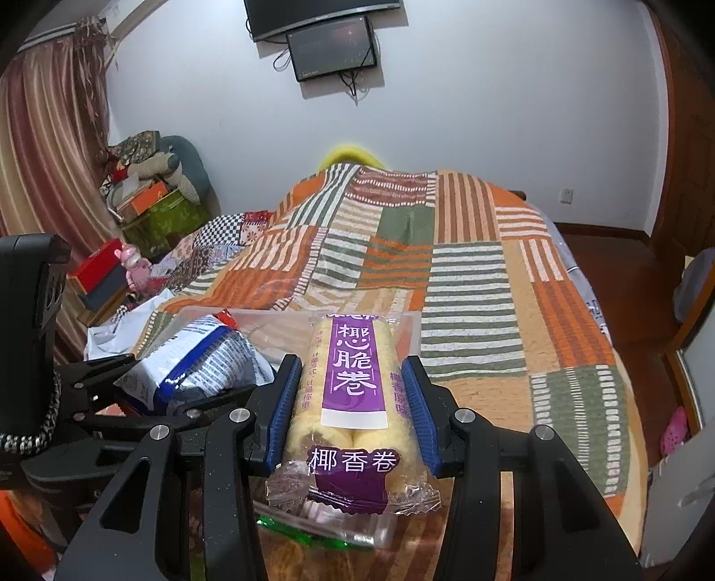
The patchwork quilt located at x=469, y=291 lies at a distance from the blue bag located at x=201, y=362 of about 0.342 metres.
The difference in camera distance, the patchwork quilt located at x=469, y=291 minus the blue bag located at x=201, y=362, is 0.234 metres.
In terms of distance to the camera, between the spot at x=532, y=213 and the spot at x=432, y=526 the larger belongs to the spot at x=532, y=213.
In camera coordinates, the spot at x=535, y=200 has a depth of 1.254 metres.
The spot at x=241, y=131 appears at a camera distance of 1.275 metres.
